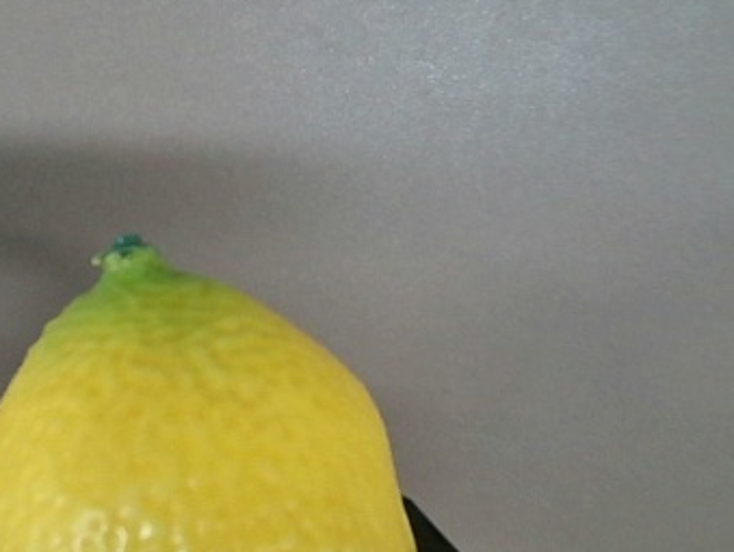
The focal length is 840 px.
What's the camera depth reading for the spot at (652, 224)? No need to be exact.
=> 25 centimeters
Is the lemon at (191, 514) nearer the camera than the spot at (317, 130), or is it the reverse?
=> The lemon at (191, 514)
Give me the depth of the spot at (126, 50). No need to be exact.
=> 22 centimeters
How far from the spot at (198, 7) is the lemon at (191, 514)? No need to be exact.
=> 16 centimeters
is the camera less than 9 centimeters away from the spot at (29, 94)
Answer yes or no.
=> No
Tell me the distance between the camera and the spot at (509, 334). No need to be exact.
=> 25 centimeters
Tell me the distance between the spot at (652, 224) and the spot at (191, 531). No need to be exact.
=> 19 centimeters
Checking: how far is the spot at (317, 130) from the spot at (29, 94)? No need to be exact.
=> 8 centimeters
